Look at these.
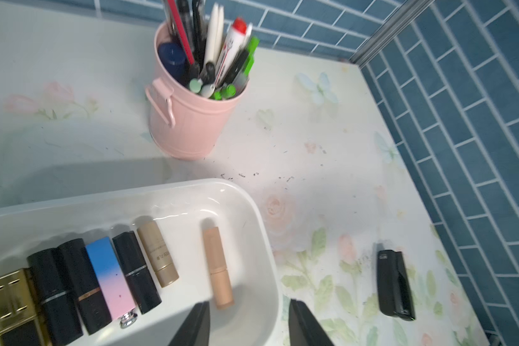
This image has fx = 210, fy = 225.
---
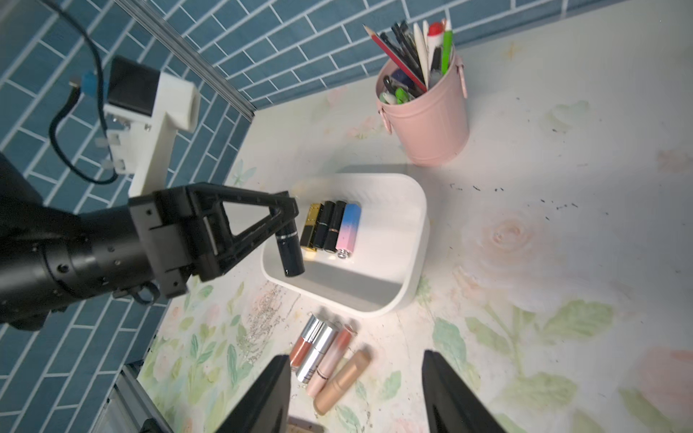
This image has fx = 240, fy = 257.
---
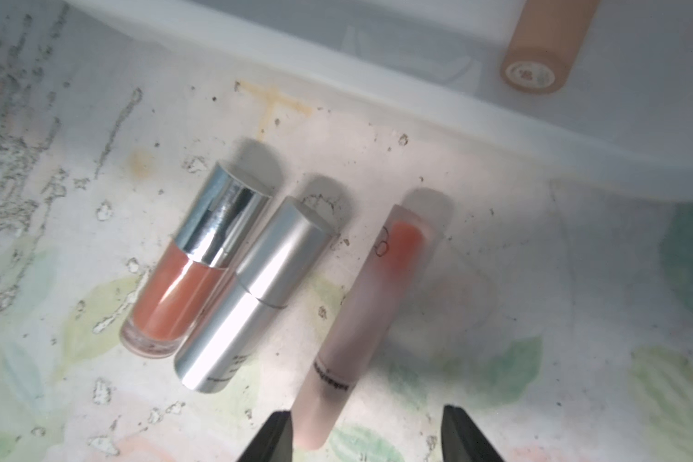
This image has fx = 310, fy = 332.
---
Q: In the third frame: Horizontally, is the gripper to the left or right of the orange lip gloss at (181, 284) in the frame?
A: Right
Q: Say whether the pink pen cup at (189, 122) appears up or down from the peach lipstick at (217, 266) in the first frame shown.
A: Up
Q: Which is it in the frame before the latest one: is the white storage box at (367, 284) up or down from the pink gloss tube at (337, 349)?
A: Up
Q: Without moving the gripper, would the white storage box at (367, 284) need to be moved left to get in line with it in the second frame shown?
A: Yes
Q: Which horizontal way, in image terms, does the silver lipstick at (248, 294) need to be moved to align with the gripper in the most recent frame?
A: Right
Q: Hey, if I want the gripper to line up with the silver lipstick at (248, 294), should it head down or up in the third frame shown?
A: Up
